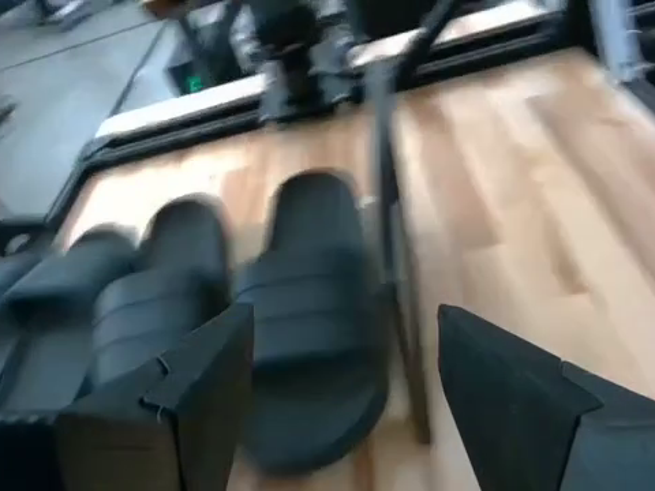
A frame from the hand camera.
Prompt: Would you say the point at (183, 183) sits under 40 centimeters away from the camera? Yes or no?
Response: no

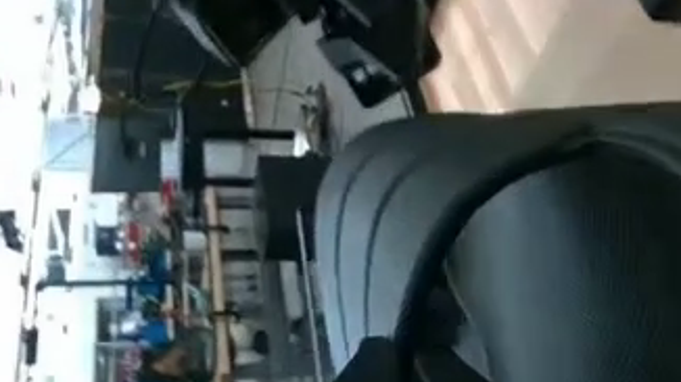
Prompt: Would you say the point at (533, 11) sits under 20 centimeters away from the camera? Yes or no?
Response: no

